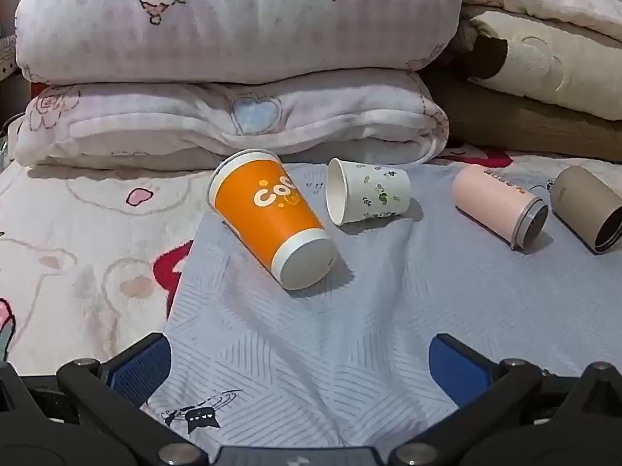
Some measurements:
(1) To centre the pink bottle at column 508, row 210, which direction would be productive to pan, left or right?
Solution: right
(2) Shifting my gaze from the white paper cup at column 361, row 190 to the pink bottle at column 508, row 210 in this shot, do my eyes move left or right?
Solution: right
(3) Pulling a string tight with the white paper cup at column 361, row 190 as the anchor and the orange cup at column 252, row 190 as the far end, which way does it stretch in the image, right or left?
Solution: left
